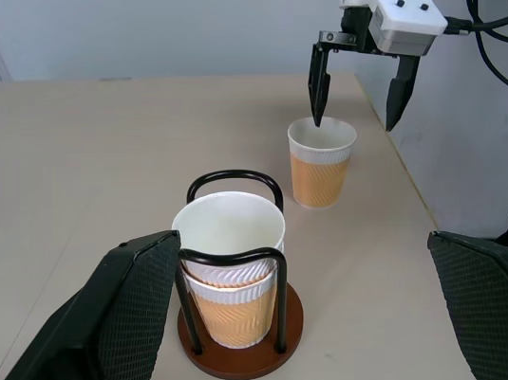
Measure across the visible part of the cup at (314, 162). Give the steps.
Actual size ≈ 5.8 cm
Edges: (291, 162), (348, 162)
Size in pixels = 348 - 291 = 57 px
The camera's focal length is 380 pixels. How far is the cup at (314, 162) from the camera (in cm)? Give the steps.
Depth = focal length × actual size / size in pixels = 380 × 5.8 / 57 = 38.7 cm
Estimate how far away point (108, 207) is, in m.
0.421
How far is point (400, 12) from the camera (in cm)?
24.5
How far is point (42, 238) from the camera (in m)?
0.388
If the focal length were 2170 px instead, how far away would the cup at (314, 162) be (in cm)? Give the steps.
Depth = focal length × actual size / size in pixels = 2170 × 5.8 / 57 = 220.8 cm
